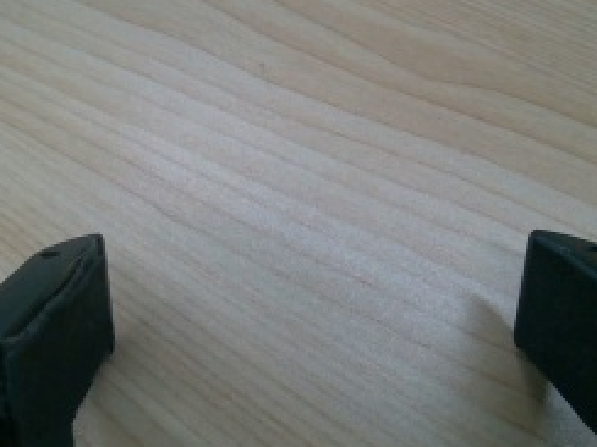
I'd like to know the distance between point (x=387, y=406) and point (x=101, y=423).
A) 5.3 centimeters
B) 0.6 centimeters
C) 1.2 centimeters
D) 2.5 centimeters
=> A)
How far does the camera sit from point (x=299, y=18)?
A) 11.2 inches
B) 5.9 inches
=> B)
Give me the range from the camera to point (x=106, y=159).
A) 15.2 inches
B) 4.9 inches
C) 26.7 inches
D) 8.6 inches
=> B)
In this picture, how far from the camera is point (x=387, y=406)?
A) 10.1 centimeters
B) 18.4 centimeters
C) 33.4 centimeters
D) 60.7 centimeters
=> A)
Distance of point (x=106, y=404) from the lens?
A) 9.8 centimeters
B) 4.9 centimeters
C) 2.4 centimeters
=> A)
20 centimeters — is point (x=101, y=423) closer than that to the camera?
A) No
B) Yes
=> B)
